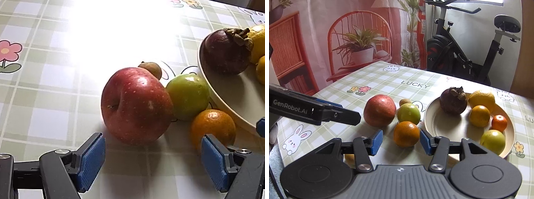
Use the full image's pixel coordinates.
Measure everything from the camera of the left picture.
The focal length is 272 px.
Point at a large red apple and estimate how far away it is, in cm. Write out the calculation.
Location: (135, 105)
Opposite edges: (108, 80), (162, 134)
Apparent size = √((162 − 108)² + (134 − 80)²) = 76 px
Actual size ≈ 6.3 cm
Distance = focal length × actual size / apparent size = 272 × 6.3 / 76 = 22.5 cm
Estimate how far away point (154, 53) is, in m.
0.34
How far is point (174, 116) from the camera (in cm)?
26.2
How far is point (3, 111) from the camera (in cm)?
22.4
